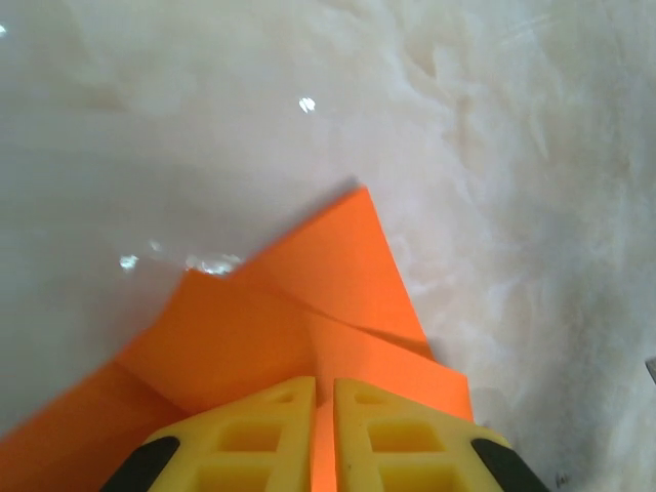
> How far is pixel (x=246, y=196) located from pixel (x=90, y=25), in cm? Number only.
3.9
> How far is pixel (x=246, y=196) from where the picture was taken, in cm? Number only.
8.5
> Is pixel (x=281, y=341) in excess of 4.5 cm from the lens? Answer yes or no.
yes
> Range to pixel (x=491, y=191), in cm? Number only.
13.5
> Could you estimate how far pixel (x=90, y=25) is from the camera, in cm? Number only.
6.7
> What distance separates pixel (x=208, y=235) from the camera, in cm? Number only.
8.0
